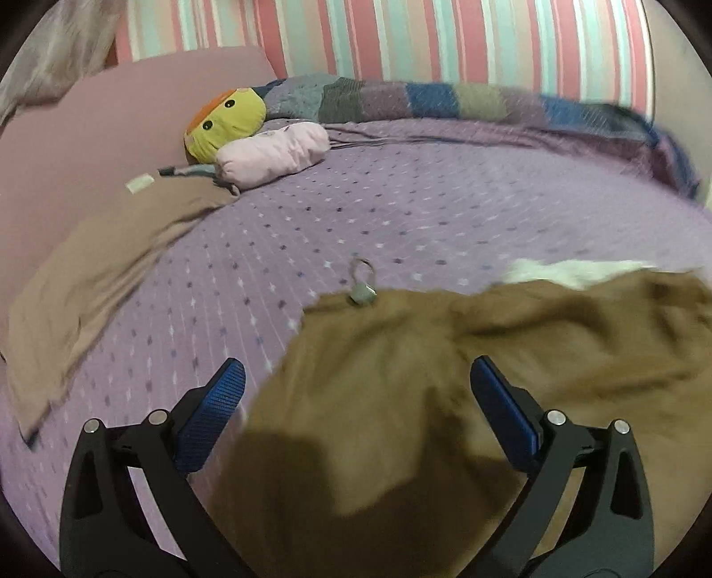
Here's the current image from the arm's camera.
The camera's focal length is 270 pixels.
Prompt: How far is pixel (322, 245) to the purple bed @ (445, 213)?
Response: 7.1 in

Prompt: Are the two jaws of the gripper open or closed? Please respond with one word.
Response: Open

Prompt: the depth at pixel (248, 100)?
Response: 27.8 in

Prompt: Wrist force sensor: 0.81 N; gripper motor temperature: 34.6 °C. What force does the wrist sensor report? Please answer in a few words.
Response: 0.81 N

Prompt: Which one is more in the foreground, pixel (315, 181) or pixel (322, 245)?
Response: Pixel (322, 245)

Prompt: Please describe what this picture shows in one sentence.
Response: A gripper with two dark jaws and blue pads is positioned over an olive-brown fabric item lying on a purple patterned bed, with a yellow item, a pink bundle and a striped curtain in the background.

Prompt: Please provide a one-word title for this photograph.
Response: Bedroom

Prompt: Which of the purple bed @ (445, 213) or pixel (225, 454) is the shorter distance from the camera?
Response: Pixel (225, 454)

